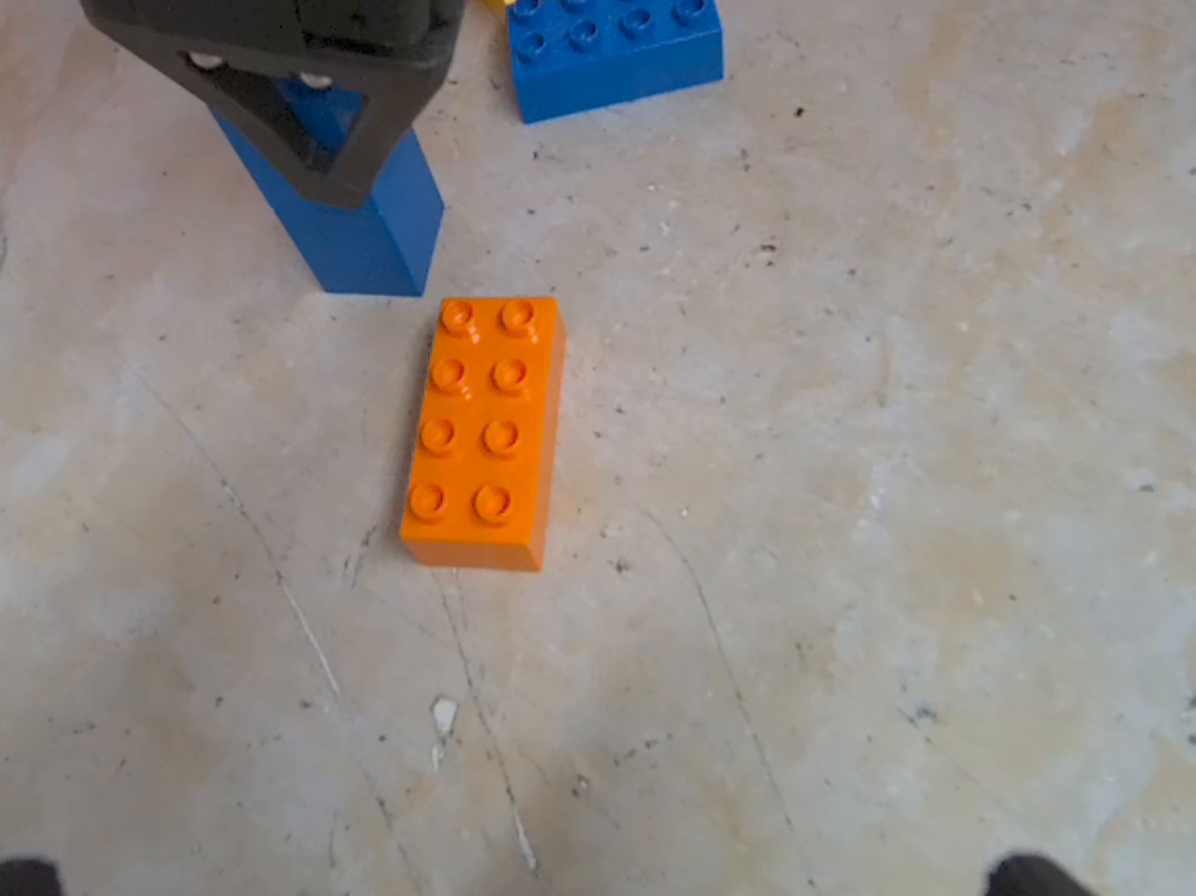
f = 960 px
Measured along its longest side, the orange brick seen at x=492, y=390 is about 6.5 cm.
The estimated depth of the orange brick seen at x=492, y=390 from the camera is 24.1 cm.
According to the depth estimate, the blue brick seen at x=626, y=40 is 28.8 cm from the camera.
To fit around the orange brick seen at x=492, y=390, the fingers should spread 3.4 cm.
